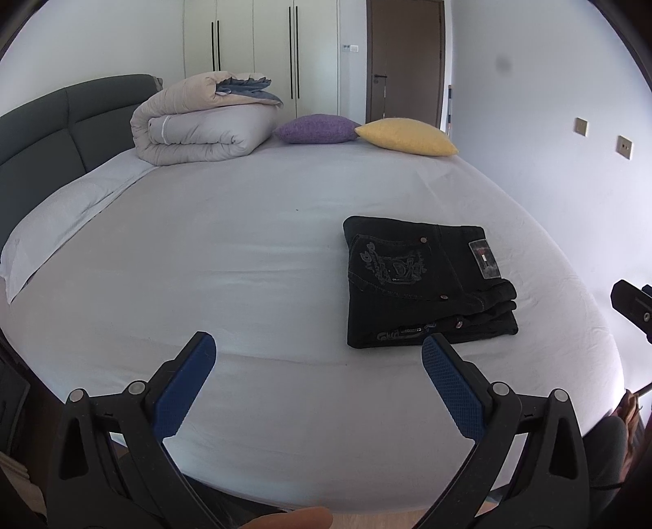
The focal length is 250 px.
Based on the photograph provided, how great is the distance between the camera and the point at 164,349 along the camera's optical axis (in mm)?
349

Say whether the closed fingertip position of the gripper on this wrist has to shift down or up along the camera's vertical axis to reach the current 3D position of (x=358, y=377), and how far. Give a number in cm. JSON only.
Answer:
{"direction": "down", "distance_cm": 12.0}

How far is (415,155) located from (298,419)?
1.447 m

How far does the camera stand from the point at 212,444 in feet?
0.788

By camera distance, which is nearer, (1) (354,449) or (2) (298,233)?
(1) (354,449)

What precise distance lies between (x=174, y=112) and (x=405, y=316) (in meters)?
1.627

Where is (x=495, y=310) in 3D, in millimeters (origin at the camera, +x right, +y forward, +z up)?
(316, 382, -80)

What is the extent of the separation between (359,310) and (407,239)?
0.701 ft

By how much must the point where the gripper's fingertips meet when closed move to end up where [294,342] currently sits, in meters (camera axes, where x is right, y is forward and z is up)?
(-0.044, 0.247, -0.081)

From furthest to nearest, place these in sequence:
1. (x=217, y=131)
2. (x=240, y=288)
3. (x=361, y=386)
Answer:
(x=217, y=131) > (x=240, y=288) > (x=361, y=386)

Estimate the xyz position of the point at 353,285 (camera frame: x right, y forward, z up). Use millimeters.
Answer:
(51, 432, -31)

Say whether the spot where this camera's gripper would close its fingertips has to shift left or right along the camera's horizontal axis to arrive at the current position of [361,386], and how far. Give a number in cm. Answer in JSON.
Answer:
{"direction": "right", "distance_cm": 5.3}

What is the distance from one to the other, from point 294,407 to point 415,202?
0.713 m

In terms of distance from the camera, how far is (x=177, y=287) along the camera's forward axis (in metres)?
0.470

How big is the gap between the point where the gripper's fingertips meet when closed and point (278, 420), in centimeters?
22.6

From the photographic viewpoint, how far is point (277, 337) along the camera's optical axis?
38.5 cm

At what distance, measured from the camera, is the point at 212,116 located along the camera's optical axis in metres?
1.143

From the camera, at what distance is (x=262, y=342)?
376mm

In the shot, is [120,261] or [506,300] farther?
[120,261]

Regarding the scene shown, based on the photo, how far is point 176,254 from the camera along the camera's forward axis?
0.561 meters

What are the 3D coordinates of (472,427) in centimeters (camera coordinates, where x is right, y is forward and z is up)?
(5.4, 6.6, -5.8)

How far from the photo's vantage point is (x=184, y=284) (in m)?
0.476

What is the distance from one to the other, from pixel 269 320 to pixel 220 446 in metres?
0.222

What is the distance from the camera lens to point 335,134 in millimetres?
1355

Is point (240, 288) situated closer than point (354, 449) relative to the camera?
No

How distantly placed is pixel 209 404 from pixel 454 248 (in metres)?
0.542

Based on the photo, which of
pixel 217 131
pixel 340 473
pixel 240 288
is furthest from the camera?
pixel 217 131
